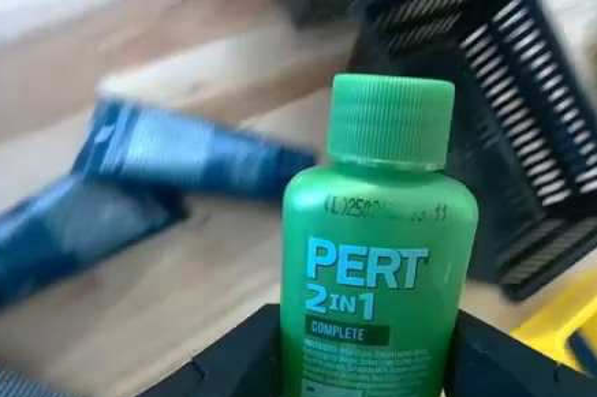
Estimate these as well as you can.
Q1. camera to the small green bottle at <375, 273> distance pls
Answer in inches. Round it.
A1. Its depth is about 3 in.

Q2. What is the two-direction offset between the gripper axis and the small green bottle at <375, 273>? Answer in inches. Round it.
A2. 0 in to the right and 1 in up, roughly.

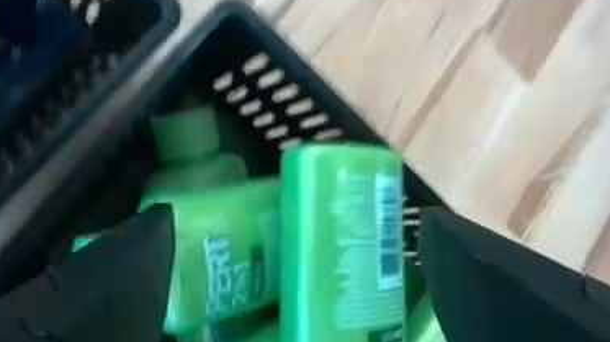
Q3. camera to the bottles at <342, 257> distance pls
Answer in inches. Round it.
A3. Its depth is about 6 in.

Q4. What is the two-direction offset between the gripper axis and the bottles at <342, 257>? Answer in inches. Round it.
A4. 1 in to the right and 1 in down, roughly.

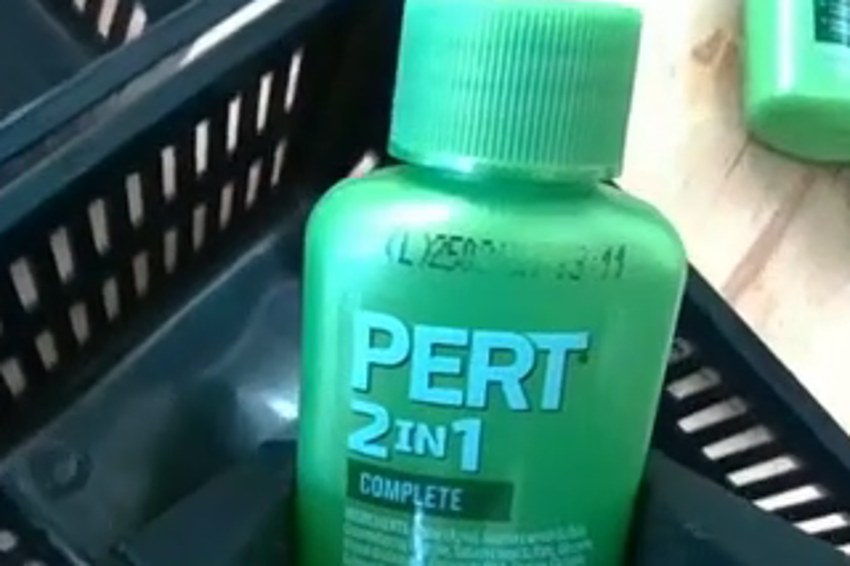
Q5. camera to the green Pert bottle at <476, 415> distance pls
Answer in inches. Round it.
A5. Its depth is about 3 in.

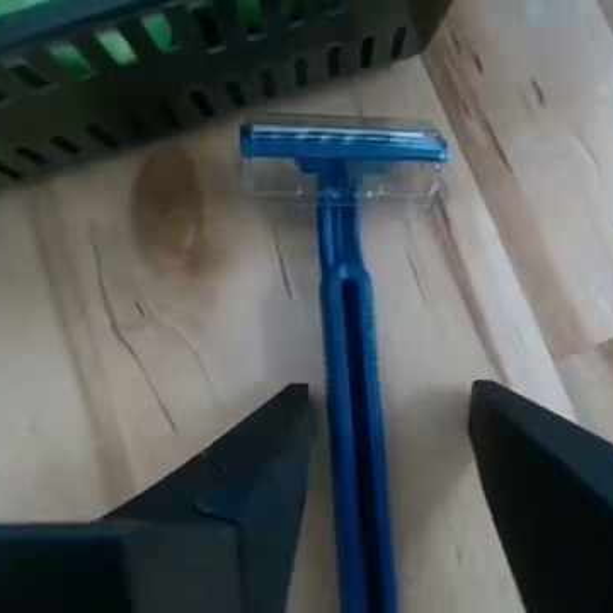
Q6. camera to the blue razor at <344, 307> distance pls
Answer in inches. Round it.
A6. Its depth is about 4 in.

